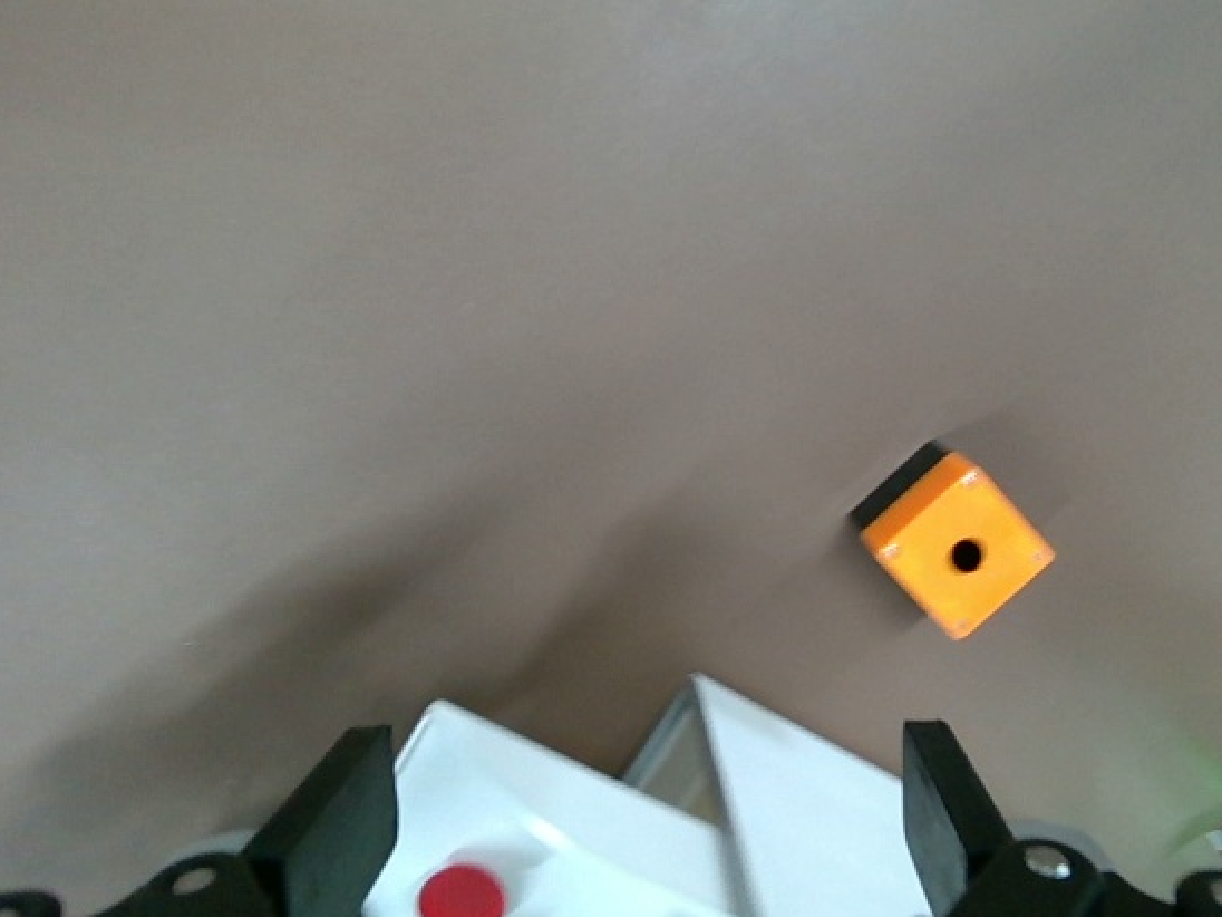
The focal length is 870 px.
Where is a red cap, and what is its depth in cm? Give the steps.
Pixel: (460, 902)
Edges: (418, 903), (502, 903)
Size in the image = 502 - 418 = 84 px
Physical size ~ 3.9 cm
Depth = focal length * physical size / size in the image = 870 * 3.9 / 84 = 40.4 cm
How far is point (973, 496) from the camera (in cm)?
47.6
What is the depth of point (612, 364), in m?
0.499
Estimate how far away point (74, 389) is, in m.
0.470
